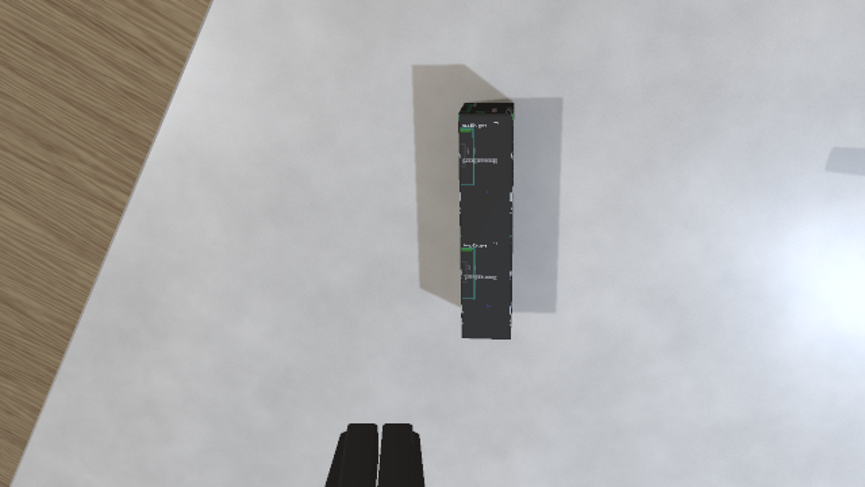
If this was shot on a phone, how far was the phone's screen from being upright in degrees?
Around 70 degrees.
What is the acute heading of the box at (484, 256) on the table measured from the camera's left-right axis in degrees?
Around 88 degrees.
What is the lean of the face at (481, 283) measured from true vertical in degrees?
Around 90 degrees.
